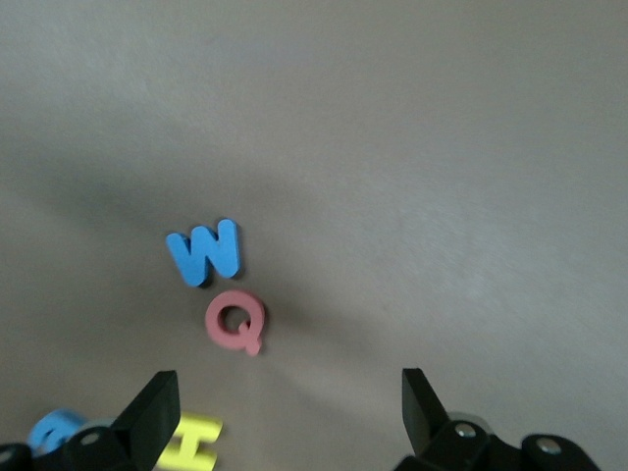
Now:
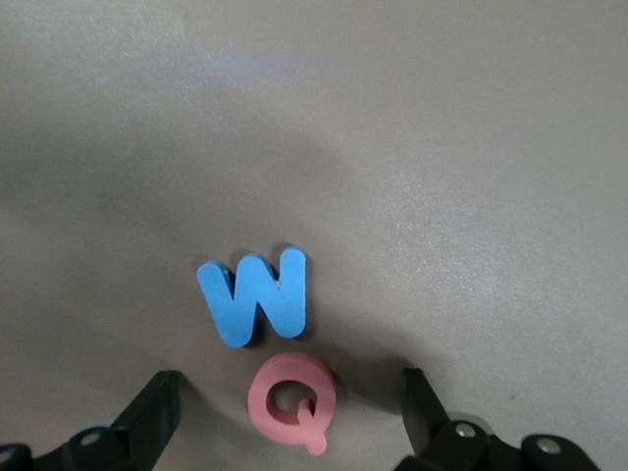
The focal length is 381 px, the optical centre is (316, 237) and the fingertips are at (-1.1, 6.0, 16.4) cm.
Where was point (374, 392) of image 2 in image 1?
[291, 312]
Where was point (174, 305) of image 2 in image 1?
[152, 264]
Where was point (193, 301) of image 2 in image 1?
[164, 259]
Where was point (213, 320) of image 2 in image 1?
[178, 270]
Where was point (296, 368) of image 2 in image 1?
[235, 298]
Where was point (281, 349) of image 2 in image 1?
[226, 287]
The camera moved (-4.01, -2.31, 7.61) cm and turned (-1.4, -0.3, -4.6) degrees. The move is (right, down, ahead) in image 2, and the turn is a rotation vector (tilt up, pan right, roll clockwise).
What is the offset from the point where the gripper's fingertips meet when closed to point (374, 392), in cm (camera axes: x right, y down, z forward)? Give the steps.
Match in image 1: (291, 312)
Lens distortion: small
With the camera's turn undone = (291, 312) rotated by (1.4, 0.3, 4.6) degrees = (288, 300)
Parallax in y = 300 - 392 = -92 px
Pixels from centre = 300 - 237 = 63 px
Depth = (focal length × move down - pixels from centre × move ahead) / parallax = (381 × (-2.31) - 63 × 7.61) / (-92) = (-880.11 - 479.43) / (-92) = -1359.54 / (-92) = 14.8 cm
Right of the camera = (x - centre x) × depth / focal length = (374 - 316) × 14.8 / 381 = 2.3 cm
Down from the camera = (y - centre y) × depth / focal length = (392 - 237) × 14.8 / 381 = 6.0 cm
From the fingertips = (right, down, depth) - fingertips = (2.3, 6.0, 14.8) - (-1.1, 6.0, 16.4) = (3.4, 0.0, -1.6) cm
Is that point where the fingertips would close? maybe
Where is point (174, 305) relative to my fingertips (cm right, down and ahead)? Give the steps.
Match in image 1: (152, 264)
Lens distortion: small
With the camera's turn undone = (152, 264) rotated by (1.4, 0.3, 4.6) degrees = (153, 242)
Parallax in y = 242 - 305 = -63 px
Pixels from centre = 242 - 237 = 5 px
Depth = (focal length × move down - pixels from centre × move ahead) / parallax = (381 × (-2.31) - 5 × 7.61) / (-63) = (-880.11 - 38.05) / (-63) = -918.16 / (-63) = 14.6 cm
Right of the camera = (x - centre x) × depth / focal length = (174 - 316) × 14.6 / 381 = -5.4 cm
Down from the camera = (y - centre y) × depth / focal length = (305 - 237) × 14.6 / 381 = 2.6 cm
From the fingertips = (right, down, depth) - fingertips = (-5.4, 2.6, 14.6) - (-1.1, 6.0, 16.4) = (-4.3, -3.4, -1.8) cm
Is that point where the fingertips would close? no
